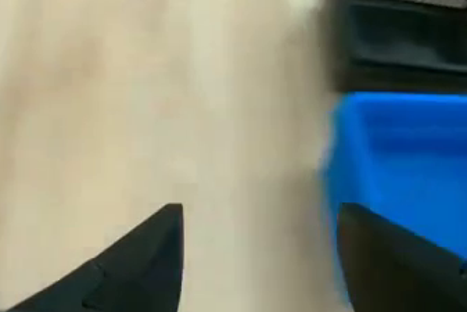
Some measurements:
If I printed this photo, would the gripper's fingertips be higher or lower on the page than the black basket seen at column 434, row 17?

The gripper's fingertips are lower in the photo.

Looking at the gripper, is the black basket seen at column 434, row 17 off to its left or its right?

Should be right.

